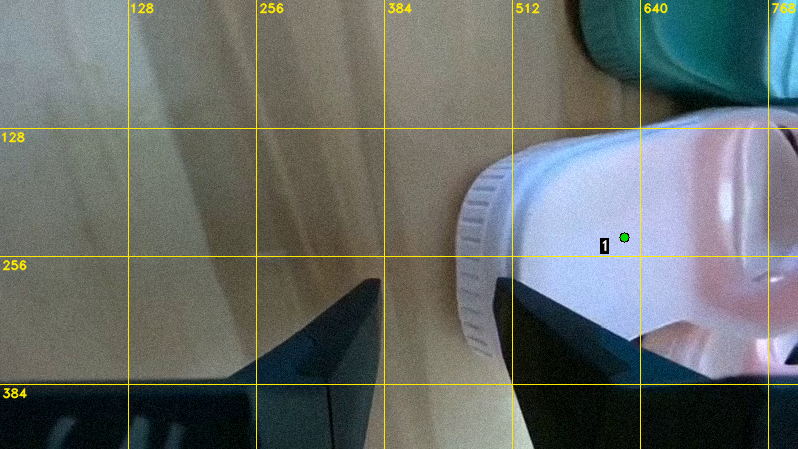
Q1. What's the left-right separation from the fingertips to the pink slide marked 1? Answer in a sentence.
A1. In the left-right direction, the pink slide marked 1 is displaced from the claw by 0.064 m right.

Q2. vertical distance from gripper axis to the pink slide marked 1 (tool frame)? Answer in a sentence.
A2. To line the gripper up with the pink slide marked 1 in its own frame, it must move 0.004 m up.

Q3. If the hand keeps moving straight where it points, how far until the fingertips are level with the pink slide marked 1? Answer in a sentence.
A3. Only counting the approach direction, the pink slide marked 1 is forward of the fingertip plane by 0.031 m.

